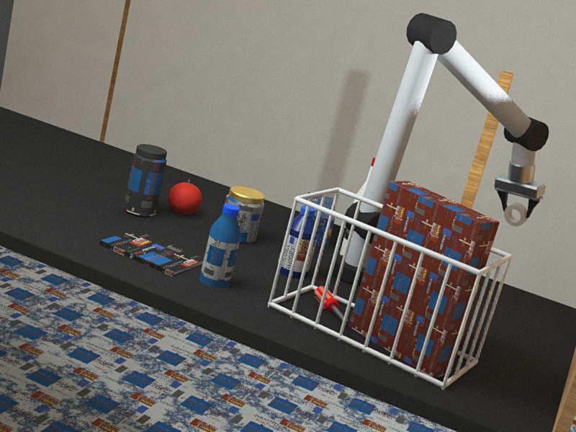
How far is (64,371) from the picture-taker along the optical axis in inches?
125.42

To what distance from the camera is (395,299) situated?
63.54 inches

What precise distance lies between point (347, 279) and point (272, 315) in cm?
29.4

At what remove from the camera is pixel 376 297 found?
164.4cm

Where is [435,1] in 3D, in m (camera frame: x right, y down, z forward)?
(0.745, -1.079, 4.655)

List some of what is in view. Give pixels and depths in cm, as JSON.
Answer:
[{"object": "box", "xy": [436, 235], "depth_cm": 154.8}, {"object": "screwdriver", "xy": [329, 302], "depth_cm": 172.8}]

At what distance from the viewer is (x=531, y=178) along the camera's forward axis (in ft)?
6.908

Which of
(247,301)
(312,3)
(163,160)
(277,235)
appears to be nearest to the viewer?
(247,301)

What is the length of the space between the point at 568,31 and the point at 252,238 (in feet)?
10.268

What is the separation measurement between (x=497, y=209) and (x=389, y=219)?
3.376 m

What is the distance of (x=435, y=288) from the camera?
155.3cm

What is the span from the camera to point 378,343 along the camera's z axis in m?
1.645

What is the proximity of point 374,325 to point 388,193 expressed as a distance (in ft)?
0.781

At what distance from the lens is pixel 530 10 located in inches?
180.73

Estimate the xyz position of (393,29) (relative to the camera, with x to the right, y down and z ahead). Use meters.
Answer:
(0.539, -0.955, 4.723)

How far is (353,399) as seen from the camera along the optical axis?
3500mm

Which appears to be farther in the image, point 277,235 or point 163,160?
point 277,235

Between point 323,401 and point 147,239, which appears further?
point 323,401
